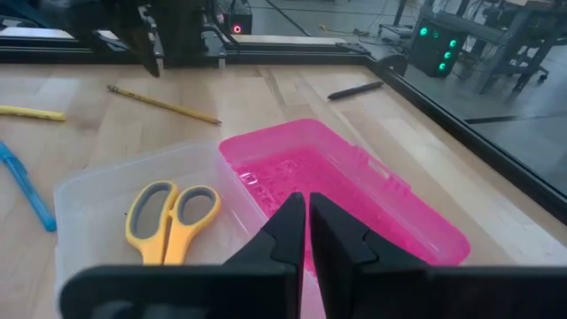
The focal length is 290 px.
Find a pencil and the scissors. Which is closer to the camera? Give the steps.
Pencil: at (196, 114), depth ≈ 38.8 cm
Scissors: at (160, 253), depth ≈ 21.2 cm
Depths: 21.2 < 38.8
Answer: scissors
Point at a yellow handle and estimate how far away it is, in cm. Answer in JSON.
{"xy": [183, 231], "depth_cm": 22.8}
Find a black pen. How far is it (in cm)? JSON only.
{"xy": [368, 87], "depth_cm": 52.5}
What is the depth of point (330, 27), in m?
3.90
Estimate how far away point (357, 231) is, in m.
0.07
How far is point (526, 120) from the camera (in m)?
2.59
